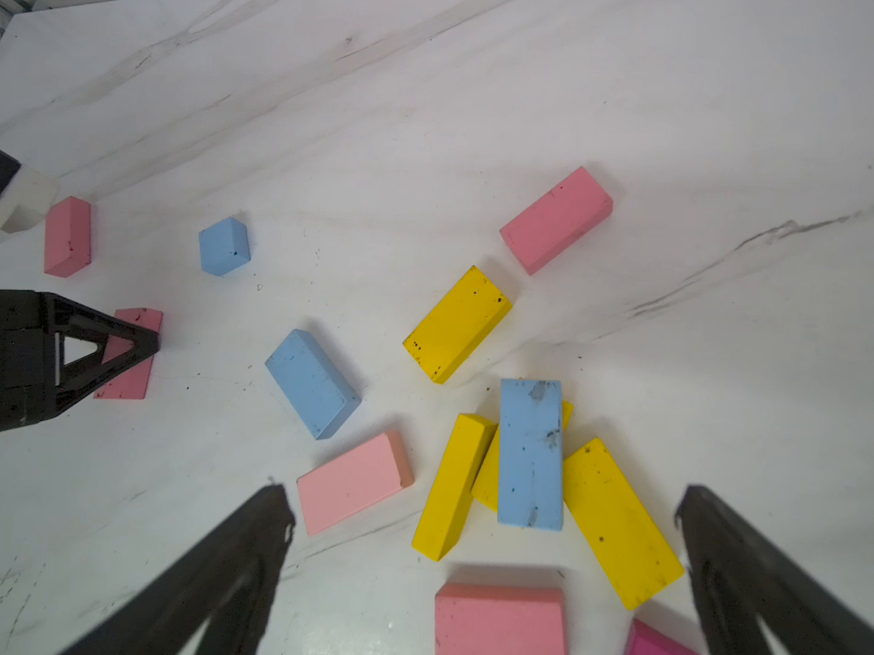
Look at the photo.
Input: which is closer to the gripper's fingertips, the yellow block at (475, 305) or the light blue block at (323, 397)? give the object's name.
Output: the yellow block
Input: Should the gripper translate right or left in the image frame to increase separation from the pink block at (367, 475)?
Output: right
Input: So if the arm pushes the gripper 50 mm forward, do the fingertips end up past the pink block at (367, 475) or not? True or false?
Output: false
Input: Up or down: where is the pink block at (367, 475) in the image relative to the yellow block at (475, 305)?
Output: down
